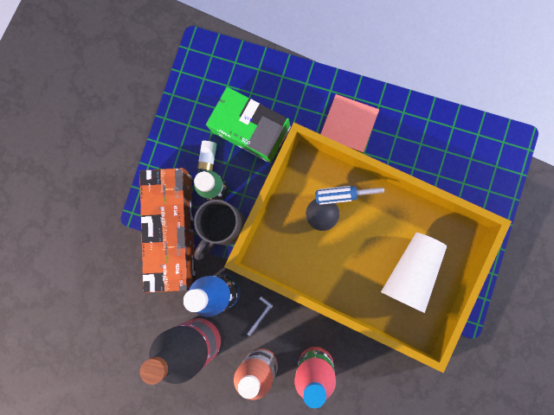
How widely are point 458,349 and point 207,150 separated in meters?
0.54

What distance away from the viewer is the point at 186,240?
95.0 centimetres

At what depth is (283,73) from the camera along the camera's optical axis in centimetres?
102.4

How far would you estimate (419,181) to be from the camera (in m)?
0.91

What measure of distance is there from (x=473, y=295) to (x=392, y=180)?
0.739 feet

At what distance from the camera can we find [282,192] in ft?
3.29

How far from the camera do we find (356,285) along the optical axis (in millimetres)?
977

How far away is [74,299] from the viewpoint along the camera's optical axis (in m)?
1.02

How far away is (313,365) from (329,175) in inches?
13.11

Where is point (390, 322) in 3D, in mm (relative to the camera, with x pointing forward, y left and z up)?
(968, -192, -195)

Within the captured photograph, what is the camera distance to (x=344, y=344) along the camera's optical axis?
0.97 meters

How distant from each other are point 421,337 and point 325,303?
170 mm

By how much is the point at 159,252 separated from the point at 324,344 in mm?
317

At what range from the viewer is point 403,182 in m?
0.94

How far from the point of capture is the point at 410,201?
984 mm

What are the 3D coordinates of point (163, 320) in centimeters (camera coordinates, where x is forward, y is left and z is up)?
(100.1, 19.7, -19.5)

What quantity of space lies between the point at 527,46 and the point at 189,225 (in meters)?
1.16

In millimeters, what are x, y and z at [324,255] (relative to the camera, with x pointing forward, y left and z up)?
(986, -81, -82)
